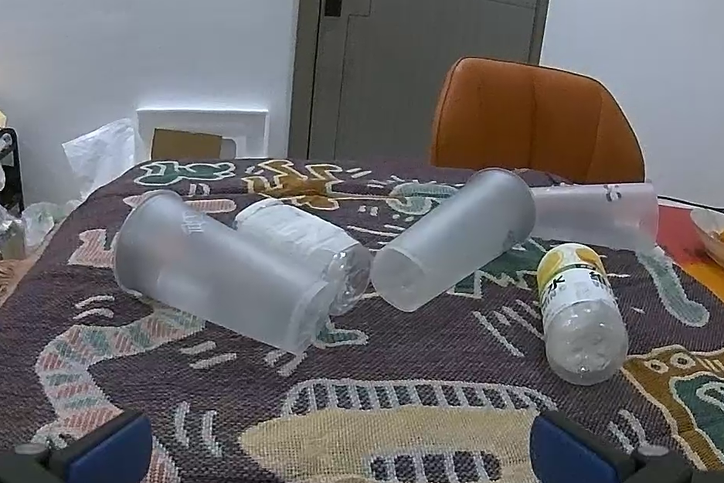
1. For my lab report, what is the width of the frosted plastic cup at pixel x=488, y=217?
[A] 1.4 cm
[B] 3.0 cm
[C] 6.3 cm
C
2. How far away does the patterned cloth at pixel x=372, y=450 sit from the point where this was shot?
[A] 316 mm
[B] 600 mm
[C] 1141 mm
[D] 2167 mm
A
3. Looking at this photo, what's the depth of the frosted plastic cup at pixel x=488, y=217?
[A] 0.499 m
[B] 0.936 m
A
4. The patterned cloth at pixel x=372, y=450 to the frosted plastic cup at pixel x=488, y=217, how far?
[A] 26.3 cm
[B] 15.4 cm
A
